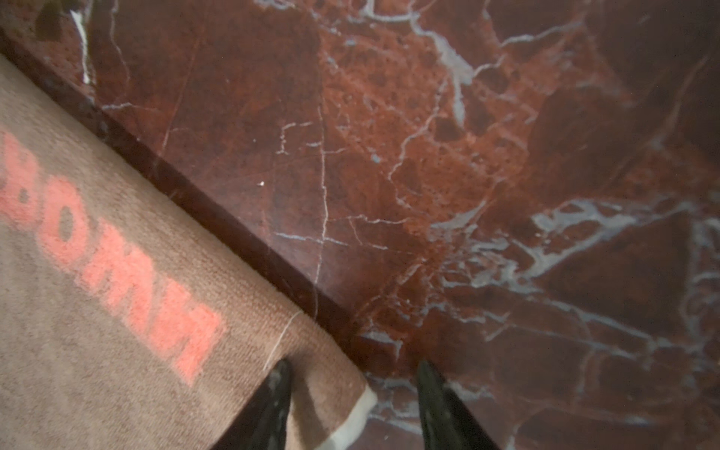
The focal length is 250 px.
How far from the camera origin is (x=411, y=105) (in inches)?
3.48

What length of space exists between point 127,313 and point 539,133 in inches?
6.68

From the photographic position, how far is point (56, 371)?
11.7 centimetres

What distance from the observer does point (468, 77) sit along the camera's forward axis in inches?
3.34

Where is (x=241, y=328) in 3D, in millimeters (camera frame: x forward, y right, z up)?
(97, -41, -36)

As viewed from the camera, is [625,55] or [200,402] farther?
[200,402]

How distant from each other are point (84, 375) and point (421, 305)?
0.500 ft

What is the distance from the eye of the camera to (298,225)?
0.324 ft

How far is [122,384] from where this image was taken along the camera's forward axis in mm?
112

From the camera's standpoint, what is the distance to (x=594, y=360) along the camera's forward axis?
87 mm

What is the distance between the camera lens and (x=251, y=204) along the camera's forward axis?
10.1 cm

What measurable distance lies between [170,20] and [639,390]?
21.1cm

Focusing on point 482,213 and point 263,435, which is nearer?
point 263,435

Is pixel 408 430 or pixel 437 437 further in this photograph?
pixel 408 430

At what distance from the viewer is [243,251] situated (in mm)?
104

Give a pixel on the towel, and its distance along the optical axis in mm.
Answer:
[116, 311], 108 mm

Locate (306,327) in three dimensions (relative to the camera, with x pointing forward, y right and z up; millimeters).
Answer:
(95, -17, -35)

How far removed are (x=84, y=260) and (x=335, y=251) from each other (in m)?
0.107
